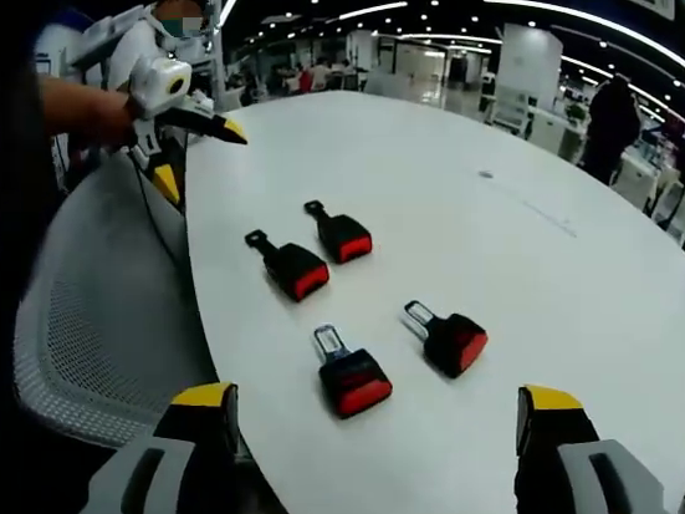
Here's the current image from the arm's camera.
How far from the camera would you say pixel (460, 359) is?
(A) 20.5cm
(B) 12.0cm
(A)
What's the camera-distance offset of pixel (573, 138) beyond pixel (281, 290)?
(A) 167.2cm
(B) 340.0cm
(A)
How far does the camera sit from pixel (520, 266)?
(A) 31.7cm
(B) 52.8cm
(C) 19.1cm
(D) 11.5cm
(A)
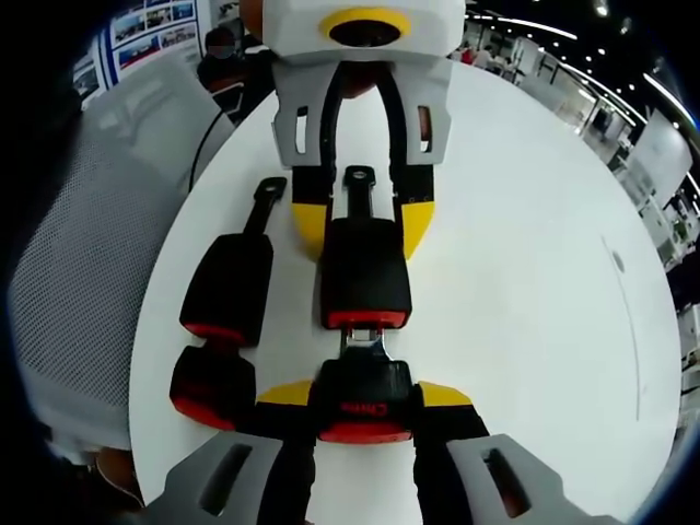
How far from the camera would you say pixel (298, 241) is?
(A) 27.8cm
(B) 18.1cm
(B)
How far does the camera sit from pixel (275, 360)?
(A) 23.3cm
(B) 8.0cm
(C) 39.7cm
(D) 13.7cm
(D)
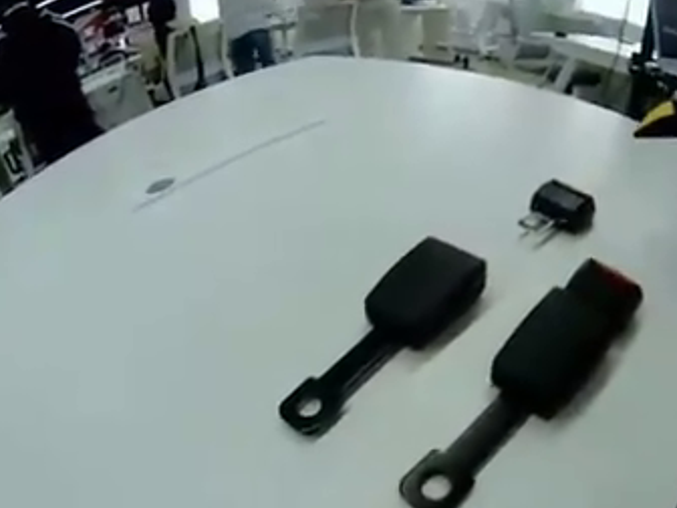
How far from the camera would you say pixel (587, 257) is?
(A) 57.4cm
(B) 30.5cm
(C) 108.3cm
(B)
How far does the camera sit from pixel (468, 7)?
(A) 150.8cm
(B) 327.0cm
(B)
